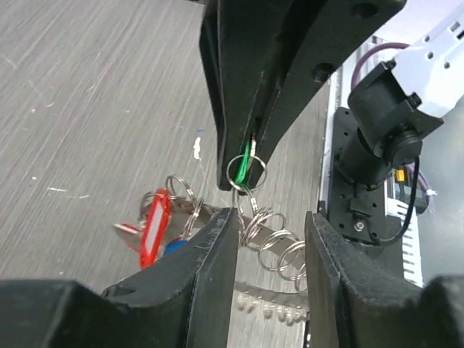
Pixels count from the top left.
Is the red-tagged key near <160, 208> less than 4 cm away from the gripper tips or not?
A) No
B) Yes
A)
